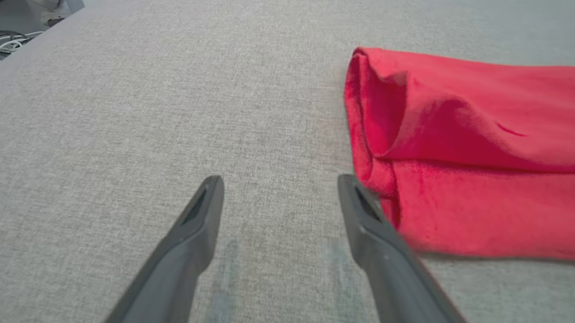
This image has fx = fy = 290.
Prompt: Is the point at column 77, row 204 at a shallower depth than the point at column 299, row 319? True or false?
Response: false

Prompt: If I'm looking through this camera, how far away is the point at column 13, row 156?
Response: 6.4 in

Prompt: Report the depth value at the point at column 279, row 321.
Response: 4.4 in

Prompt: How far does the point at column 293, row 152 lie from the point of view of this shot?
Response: 6.3 in

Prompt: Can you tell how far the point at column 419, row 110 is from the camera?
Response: 5.1 in

